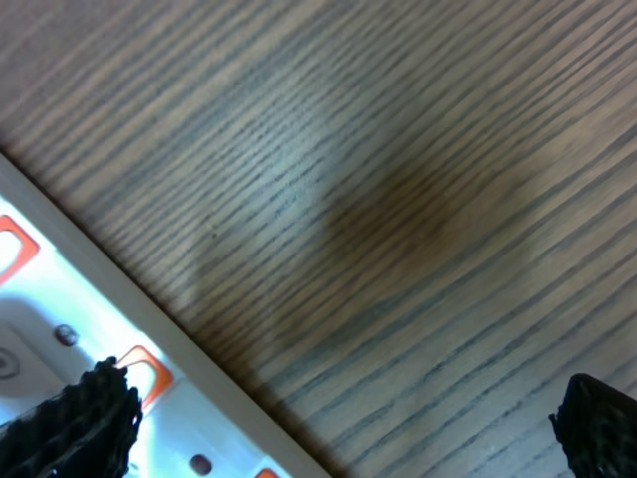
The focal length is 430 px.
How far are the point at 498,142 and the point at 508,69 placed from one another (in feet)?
0.074

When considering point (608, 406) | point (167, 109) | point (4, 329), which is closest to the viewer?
point (608, 406)

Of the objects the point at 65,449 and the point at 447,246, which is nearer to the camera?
the point at 65,449

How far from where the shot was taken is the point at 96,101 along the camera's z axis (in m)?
0.144

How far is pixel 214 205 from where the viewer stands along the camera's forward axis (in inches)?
5.67

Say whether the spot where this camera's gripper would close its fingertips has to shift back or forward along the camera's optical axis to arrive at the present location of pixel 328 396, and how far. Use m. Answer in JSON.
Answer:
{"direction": "forward", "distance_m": 0.053}

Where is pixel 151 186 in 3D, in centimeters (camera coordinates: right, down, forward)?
(-5.4, -1.7, 14.6)

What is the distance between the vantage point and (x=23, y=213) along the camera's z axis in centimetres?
13.7

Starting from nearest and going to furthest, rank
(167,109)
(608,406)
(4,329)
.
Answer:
(608,406) < (4,329) < (167,109)

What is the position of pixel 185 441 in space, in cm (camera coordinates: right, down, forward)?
(-3.9, 6.0, 13.1)

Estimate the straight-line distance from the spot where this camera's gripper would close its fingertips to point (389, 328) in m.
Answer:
0.050

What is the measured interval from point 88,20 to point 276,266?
9.8 centimetres

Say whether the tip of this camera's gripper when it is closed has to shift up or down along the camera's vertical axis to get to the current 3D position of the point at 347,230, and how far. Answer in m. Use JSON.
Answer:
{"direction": "up", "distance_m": 0.037}

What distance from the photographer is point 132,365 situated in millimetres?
133

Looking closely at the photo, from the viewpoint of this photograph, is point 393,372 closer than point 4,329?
No

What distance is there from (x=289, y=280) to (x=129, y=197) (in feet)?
0.195

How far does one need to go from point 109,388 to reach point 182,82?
0.308 ft

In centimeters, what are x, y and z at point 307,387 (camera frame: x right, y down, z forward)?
(-0.3, 5.0, 14.8)

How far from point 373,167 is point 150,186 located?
0.240 feet

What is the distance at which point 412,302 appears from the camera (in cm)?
14.0

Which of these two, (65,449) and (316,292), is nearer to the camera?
(65,449)

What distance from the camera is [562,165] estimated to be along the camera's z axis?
0.130 meters

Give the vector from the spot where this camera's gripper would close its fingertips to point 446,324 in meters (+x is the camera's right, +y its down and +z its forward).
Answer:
(0.034, -0.006, 0.045)

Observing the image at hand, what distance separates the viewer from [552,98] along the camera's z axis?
0.128 metres

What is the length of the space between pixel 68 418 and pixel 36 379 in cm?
4.7

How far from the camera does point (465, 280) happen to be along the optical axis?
13.7 centimetres

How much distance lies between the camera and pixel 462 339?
0.140 m
